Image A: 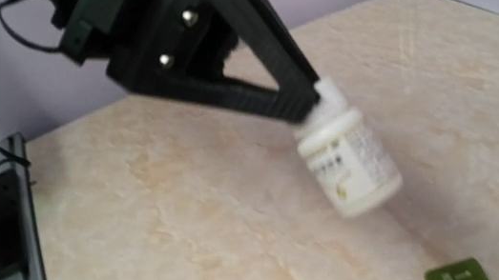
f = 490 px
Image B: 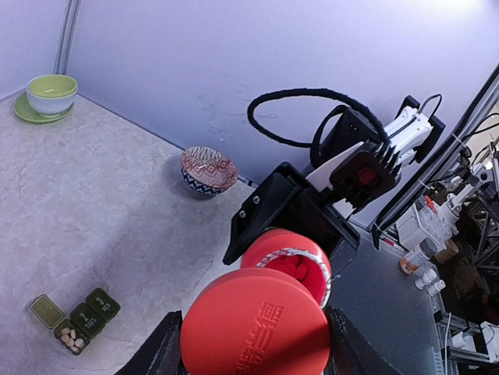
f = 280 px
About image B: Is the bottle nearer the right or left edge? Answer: Right.
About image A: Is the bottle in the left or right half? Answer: Right.
